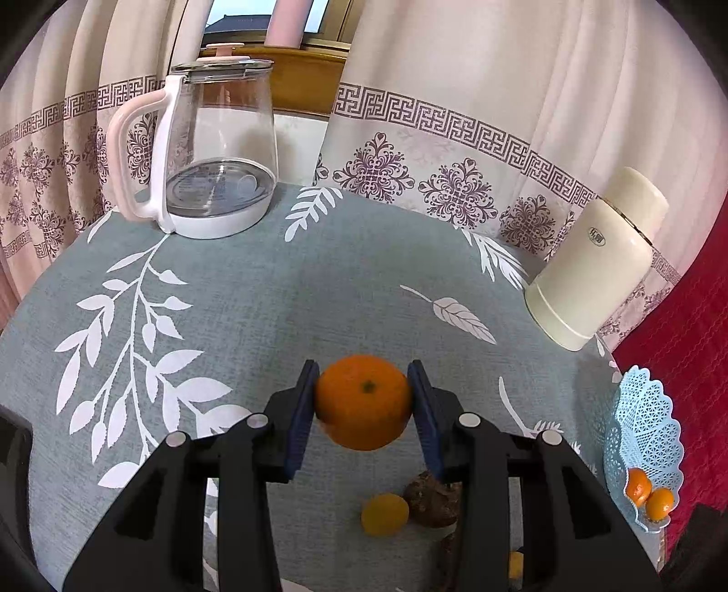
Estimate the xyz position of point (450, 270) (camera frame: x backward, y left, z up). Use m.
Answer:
(-0.331, -0.110, 0.034)

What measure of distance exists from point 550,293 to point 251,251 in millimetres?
362

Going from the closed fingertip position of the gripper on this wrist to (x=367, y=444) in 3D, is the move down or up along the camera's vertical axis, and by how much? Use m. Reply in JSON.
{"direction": "down", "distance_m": 0.020}

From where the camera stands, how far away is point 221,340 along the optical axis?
18.7cm

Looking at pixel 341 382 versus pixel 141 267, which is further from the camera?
pixel 141 267

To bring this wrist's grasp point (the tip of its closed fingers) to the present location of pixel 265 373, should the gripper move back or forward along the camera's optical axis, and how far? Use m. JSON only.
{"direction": "forward", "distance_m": 0.050}

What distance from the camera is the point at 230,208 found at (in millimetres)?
258

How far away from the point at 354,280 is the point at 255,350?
0.120 meters

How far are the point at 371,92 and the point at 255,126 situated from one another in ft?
0.597

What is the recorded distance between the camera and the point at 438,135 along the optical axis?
387mm

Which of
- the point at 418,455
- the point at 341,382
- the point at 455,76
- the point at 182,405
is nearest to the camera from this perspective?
the point at 341,382

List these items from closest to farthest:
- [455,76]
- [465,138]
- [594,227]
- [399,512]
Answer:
[399,512] → [594,227] → [455,76] → [465,138]

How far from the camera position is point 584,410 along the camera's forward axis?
223 millimetres

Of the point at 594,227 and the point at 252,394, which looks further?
the point at 594,227

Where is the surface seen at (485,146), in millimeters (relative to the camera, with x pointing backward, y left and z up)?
(-377, -203, 247)

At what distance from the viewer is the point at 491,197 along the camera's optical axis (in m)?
0.425

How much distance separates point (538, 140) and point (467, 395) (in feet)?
1.463

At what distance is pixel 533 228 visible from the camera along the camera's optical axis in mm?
483

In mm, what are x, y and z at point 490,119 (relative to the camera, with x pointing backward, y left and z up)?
(-345, -206, 286)

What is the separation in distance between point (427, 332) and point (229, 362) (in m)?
0.168

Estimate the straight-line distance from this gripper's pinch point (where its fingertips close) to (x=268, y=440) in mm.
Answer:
64

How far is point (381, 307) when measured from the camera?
255 mm

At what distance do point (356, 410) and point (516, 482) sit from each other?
0.171 meters

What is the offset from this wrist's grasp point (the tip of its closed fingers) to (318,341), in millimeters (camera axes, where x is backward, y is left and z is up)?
(-82, 33, 1)

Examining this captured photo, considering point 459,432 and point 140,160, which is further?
point 140,160

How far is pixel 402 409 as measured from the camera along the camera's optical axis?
0.324 ft

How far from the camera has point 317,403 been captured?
102 millimetres
